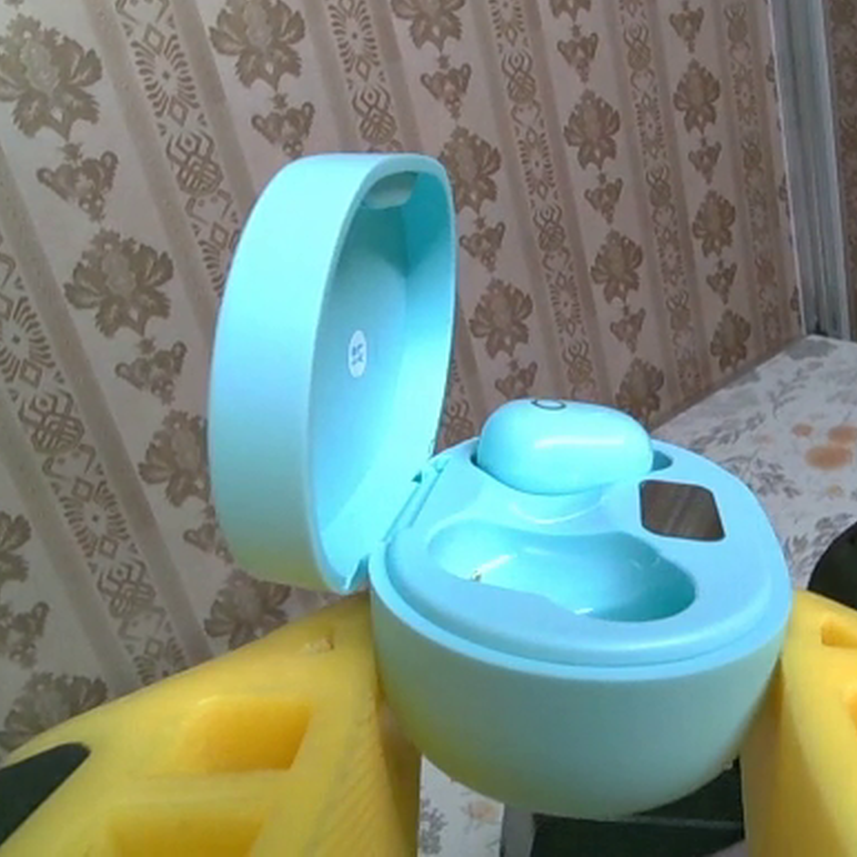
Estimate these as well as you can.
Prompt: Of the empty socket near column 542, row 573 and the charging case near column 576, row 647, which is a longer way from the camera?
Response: The empty socket.

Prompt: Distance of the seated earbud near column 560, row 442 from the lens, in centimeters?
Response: 9.7 cm.

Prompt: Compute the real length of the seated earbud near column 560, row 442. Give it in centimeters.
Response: 2.0 cm.

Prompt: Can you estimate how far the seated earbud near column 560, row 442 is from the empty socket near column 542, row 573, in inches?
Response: 0.6 in.

